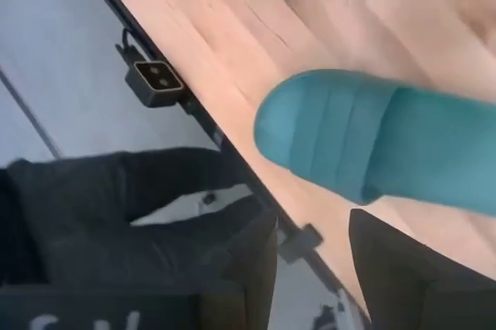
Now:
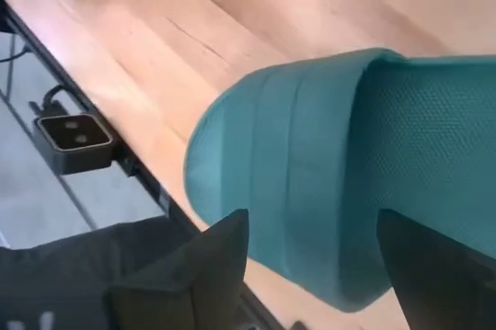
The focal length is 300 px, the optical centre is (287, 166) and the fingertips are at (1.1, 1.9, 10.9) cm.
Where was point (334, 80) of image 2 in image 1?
[379, 92]
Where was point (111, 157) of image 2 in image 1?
[177, 99]
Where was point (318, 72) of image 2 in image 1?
[371, 85]
